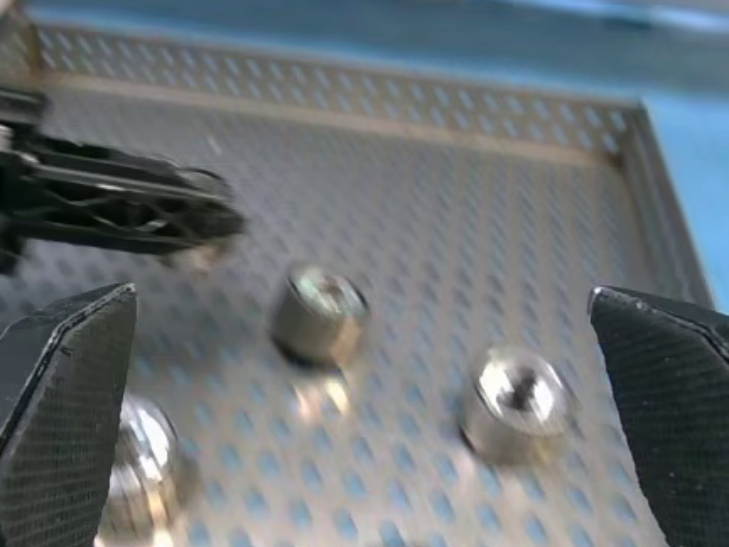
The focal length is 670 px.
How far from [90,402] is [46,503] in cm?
1.5

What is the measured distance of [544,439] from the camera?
247 mm

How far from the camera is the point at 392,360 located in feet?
0.890

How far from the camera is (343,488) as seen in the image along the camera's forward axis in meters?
0.224

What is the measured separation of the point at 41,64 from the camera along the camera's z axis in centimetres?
43.4

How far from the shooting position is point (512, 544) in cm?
21.7

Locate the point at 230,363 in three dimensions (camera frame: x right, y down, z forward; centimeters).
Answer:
(-5.3, 3.6, 25.9)

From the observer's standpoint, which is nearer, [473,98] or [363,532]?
[363,532]

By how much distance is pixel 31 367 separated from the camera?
2.67 inches

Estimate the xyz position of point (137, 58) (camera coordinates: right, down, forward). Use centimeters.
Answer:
(-15.1, -14.3, 42.1)

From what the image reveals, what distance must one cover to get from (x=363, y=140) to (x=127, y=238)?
222 mm

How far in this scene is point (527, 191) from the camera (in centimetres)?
37.7

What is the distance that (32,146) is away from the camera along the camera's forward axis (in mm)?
187

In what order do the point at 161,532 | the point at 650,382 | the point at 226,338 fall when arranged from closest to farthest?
the point at 650,382 < the point at 161,532 < the point at 226,338

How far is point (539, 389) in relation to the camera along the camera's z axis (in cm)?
25.4

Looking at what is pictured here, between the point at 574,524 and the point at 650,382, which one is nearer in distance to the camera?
the point at 650,382

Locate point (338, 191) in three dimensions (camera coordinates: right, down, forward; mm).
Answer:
(-15, -44, 358)

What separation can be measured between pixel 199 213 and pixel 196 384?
73 mm

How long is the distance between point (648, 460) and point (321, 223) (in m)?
0.254

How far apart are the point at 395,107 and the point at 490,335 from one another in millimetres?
192

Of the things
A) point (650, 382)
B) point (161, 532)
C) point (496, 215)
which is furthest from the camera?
point (496, 215)

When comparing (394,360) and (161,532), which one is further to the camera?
(394,360)

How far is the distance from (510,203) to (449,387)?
0.138m
